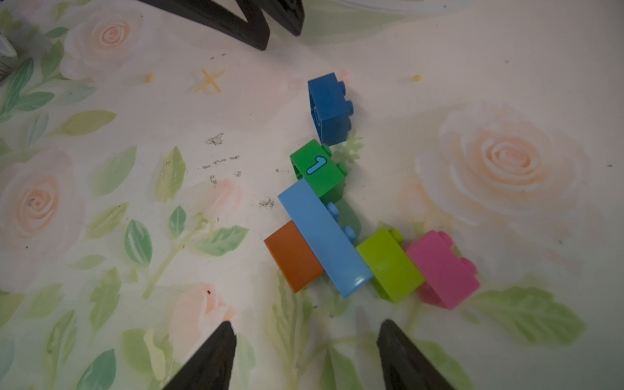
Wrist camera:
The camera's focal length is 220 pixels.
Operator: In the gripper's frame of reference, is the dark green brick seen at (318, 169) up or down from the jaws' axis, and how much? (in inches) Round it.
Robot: 2 up
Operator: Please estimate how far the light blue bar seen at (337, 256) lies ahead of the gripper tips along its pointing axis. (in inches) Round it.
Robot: 1
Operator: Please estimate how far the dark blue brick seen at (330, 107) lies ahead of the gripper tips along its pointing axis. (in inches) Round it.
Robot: 4
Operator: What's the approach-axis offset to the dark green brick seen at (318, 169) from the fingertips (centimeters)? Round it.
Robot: 6
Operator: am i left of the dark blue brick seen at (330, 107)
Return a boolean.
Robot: True
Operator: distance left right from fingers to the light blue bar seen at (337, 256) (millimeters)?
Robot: 15 to the right
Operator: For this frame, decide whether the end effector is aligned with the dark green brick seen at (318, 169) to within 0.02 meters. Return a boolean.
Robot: False
